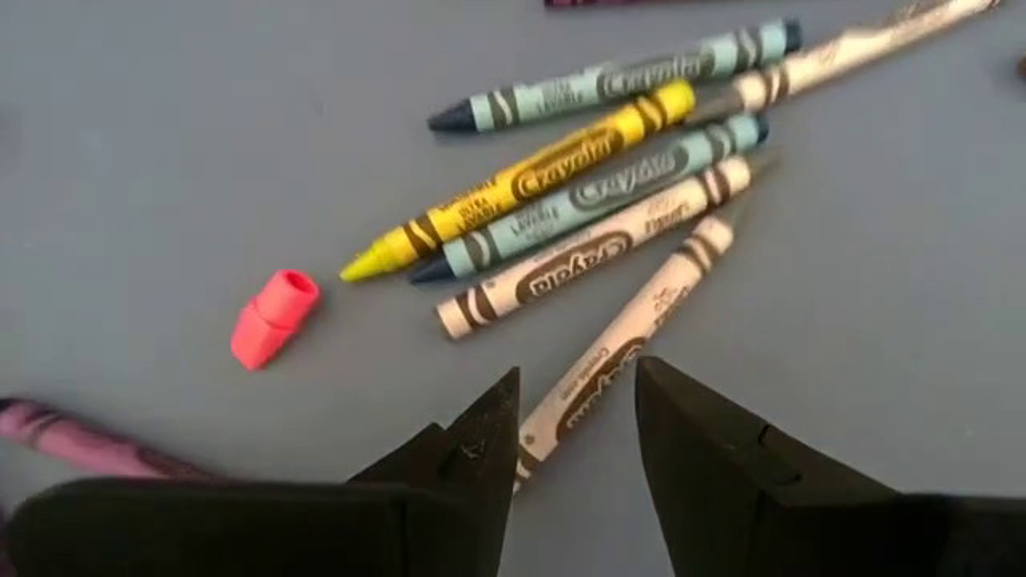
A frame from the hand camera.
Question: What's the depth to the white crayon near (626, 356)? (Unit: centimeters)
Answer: Estimated at 11.2cm.

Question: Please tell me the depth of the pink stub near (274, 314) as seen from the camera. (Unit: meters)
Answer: Roughly 0.113m.

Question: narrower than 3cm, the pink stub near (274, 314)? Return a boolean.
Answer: true

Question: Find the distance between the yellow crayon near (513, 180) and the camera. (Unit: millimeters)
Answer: I'd say 118mm.

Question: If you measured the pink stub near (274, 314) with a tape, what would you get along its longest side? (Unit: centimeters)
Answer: 2.4cm.

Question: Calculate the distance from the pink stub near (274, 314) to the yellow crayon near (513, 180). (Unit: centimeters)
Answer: Best guess: 6.0cm.

